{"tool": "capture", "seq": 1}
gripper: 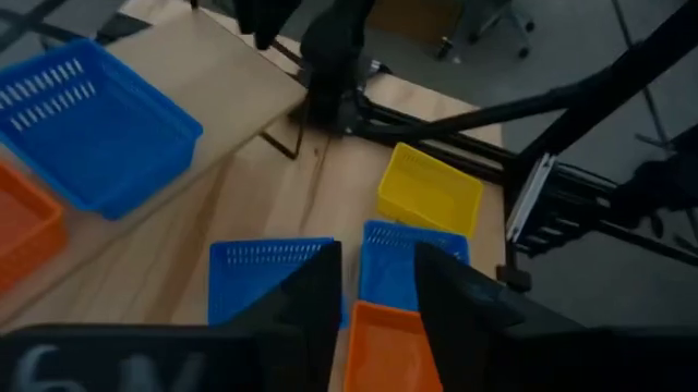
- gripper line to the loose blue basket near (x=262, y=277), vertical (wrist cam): 7.7 inches down
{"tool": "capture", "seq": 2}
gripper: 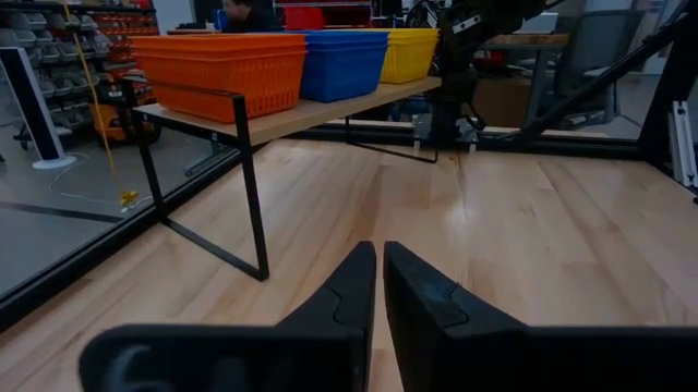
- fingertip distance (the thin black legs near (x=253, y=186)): 8.9 inches
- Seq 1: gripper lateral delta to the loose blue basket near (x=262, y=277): 5.0 inches to the left
